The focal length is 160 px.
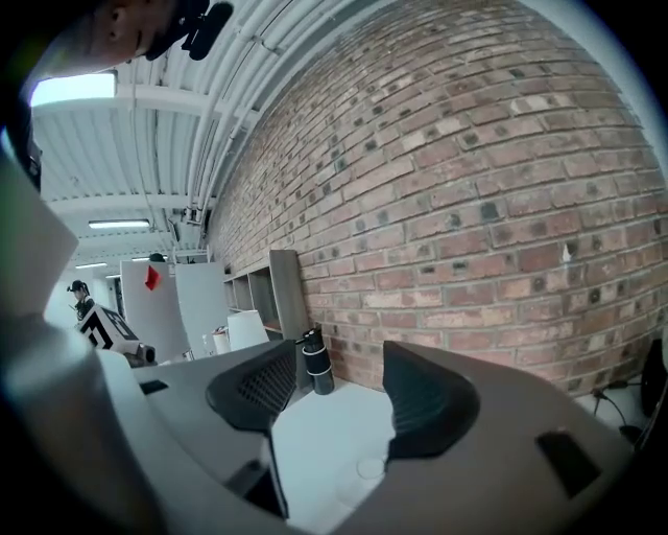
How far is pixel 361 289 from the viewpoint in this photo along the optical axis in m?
0.495

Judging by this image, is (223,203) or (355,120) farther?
(223,203)

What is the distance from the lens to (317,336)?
52.7cm

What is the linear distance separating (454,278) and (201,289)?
187.2 cm

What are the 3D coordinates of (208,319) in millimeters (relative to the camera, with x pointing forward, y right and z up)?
(1259, -1270, -529)

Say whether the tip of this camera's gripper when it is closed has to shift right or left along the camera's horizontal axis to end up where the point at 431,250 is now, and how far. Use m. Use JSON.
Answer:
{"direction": "right", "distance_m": 0.239}

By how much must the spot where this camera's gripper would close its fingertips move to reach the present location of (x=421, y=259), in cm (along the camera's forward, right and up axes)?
(26.5, 21.9, 6.8)

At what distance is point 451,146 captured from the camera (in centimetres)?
28.3

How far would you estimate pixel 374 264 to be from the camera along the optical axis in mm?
459

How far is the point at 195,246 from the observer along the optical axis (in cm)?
331.7

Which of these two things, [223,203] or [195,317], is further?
[223,203]

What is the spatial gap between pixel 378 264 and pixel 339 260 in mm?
146

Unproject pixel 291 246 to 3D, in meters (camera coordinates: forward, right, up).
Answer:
(0.726, -0.214, 0.092)

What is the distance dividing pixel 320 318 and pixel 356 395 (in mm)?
328

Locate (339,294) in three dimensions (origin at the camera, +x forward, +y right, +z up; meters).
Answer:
(0.557, 0.009, -0.102)

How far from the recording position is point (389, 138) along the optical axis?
0.380 m

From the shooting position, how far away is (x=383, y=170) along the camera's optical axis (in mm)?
409

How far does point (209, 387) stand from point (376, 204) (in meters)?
0.483

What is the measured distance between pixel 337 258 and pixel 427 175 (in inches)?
14.70

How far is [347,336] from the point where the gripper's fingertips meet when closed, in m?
0.495

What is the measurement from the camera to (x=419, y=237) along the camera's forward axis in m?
0.370

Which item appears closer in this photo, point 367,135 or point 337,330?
point 367,135

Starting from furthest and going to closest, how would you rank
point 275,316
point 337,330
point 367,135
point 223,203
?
point 223,203 > point 275,316 > point 337,330 > point 367,135

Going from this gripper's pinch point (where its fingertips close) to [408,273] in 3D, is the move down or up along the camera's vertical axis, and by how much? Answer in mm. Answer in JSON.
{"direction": "up", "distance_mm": 33}

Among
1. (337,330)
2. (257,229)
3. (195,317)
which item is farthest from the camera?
(195,317)

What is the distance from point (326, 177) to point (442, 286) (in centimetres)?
53.0

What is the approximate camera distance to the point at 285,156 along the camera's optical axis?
721 mm
